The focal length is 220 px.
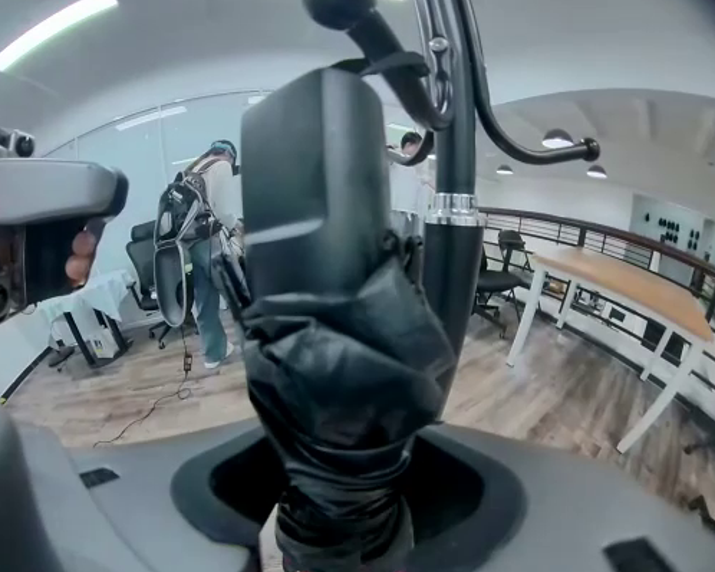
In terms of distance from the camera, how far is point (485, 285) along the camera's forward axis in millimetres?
1525

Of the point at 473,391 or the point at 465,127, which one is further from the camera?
the point at 473,391

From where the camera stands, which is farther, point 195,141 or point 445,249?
point 195,141

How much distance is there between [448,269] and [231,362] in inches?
68.65

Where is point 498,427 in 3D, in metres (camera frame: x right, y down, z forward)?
(0.748, 0.710, 0.876)

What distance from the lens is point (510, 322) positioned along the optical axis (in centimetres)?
179.6

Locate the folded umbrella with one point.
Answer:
(332, 362)

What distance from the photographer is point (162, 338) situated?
1626mm

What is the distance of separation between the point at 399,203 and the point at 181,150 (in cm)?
251.2

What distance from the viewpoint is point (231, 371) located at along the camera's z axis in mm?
1347

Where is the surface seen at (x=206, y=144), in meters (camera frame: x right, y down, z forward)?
(-1.637, -1.617, 1.881)

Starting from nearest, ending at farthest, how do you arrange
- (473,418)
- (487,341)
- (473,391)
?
(473,418), (473,391), (487,341)

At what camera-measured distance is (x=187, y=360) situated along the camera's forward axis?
1423mm

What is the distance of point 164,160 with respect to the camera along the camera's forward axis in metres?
1.727

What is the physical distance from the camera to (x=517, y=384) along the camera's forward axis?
112.8 cm

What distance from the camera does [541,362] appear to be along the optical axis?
1.273 metres

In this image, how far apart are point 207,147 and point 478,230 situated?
2.890 metres

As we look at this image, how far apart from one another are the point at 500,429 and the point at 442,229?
48.87 inches
